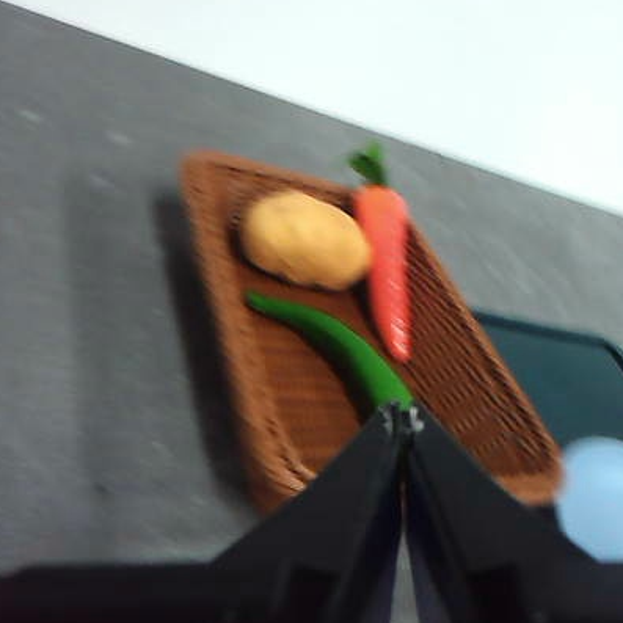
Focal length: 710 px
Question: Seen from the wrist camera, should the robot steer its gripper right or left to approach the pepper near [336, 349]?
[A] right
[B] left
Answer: B

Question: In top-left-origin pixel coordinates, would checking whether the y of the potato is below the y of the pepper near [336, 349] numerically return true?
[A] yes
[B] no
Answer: A

